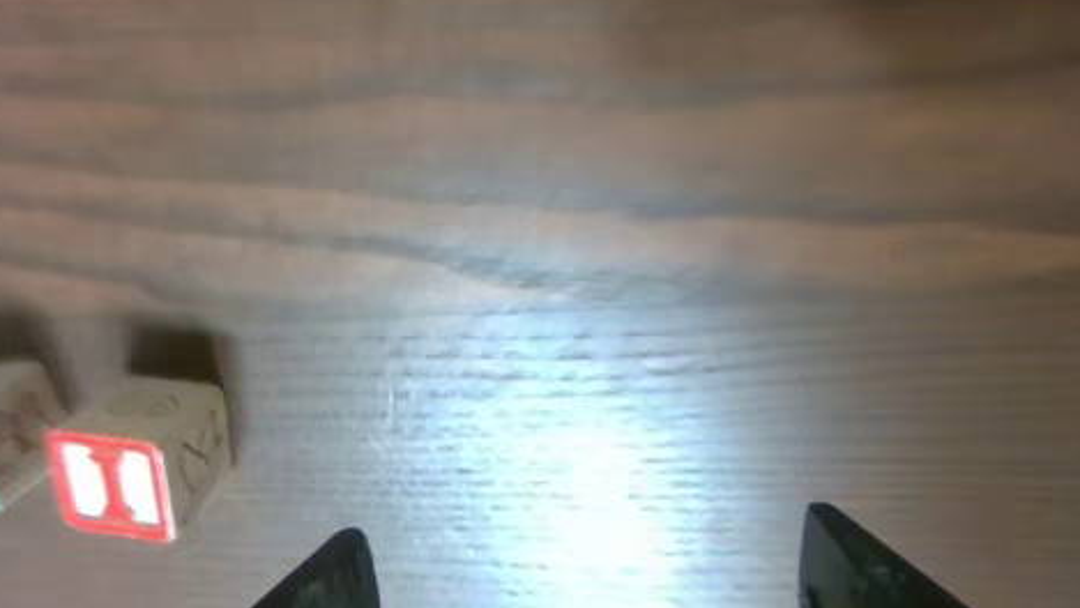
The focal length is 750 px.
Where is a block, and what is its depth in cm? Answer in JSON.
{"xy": [141, 447], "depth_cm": 18.0}
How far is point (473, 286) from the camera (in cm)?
18.6
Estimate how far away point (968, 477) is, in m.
0.190
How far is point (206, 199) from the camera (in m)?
0.186
